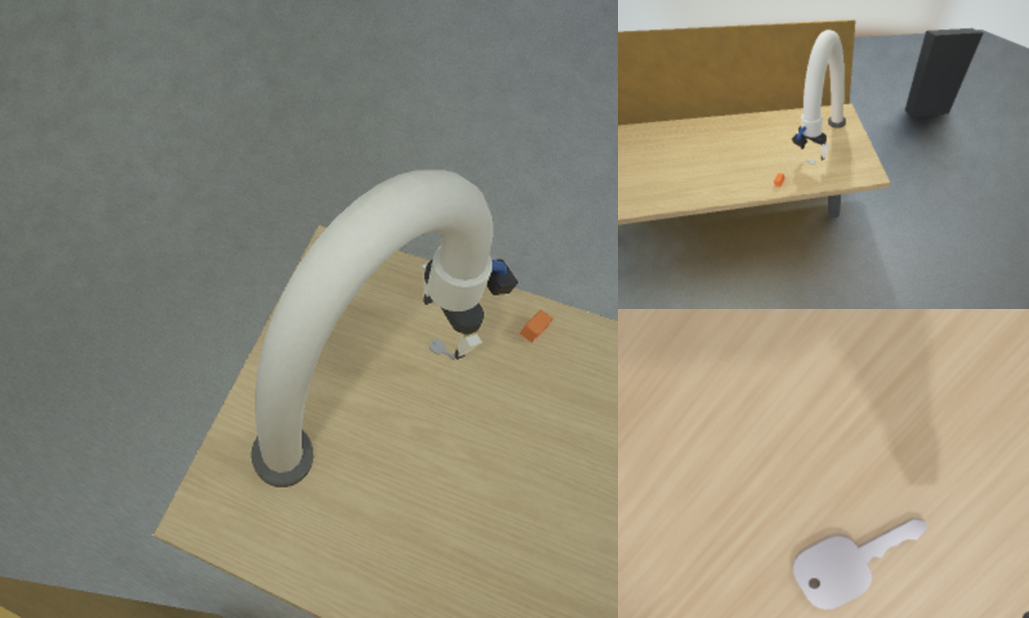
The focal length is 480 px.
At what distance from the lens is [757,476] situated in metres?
0.150

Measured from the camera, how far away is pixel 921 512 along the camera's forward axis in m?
0.153

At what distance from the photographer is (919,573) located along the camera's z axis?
6.17 inches

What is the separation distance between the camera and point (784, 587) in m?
0.156

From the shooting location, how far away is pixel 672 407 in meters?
0.146

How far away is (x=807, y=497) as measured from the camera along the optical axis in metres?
0.151

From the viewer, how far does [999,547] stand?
156 mm

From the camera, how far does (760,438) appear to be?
148 millimetres

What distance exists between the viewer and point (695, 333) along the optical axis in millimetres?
142
